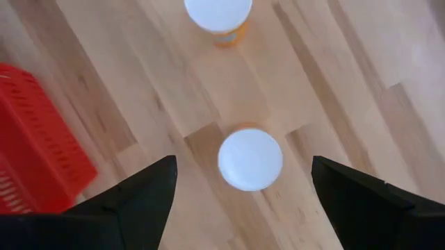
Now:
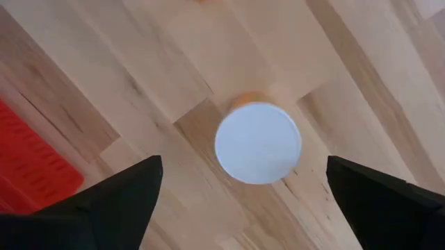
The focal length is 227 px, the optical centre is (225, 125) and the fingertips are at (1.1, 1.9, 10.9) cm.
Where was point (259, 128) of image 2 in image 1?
[252, 146]
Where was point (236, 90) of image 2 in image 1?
[238, 118]
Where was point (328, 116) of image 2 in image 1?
[309, 150]
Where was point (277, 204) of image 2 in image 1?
[259, 220]
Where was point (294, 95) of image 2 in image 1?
[284, 129]
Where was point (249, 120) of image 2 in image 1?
[247, 140]
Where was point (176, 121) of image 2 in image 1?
[186, 136]
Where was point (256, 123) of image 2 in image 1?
[251, 143]
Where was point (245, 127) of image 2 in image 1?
[243, 144]
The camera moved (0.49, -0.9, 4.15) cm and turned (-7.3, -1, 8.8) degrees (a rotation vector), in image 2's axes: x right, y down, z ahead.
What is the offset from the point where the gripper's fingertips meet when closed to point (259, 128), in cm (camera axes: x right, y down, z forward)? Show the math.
Match in image 1: (252, 146)
Lens distortion: small, but the shift is too small to rely on once the turn is undone
Depth ~ 11.4 cm
Right of the camera = (x - centre x) * depth / focal length = (259 - 225) * 11.4 / 227 = 1.7 cm
Down from the camera = (y - centre y) * depth / focal length = (128 - 125) * 11.4 / 227 = 0.2 cm
Offset = (right, down, depth) - fingertips = (1.7, 0.2, 11.4) - (1.1, 1.9, 10.9) = (0.6, -1.7, 0.5) cm
Between the fingers? maybe
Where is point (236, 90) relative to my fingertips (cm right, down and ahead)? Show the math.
Match in image 1: (238, 118)
Lens distortion: small
Corrected for the turn = (238, 118) rotated by (7.3, 1, -8.8) degrees = (239, 87)
Parallax in x = 239 - 236 = 3 px, too small to triangulate
Depth ~ 17.5 cm
Right of the camera = (x - centre x) * depth / focal length = (236 - 225) * 17.5 / 227 = 0.8 cm
Down from the camera = (y - centre y) * depth / focal length = (90 - 125) * 17.5 / 227 = -2.7 cm
Offset = (right, down, depth) - fingertips = (0.8, -2.7, 17.5) - (1.1, 1.9, 10.9) = (-0.3, -4.6, 6.6) cm
Between the fingers? no
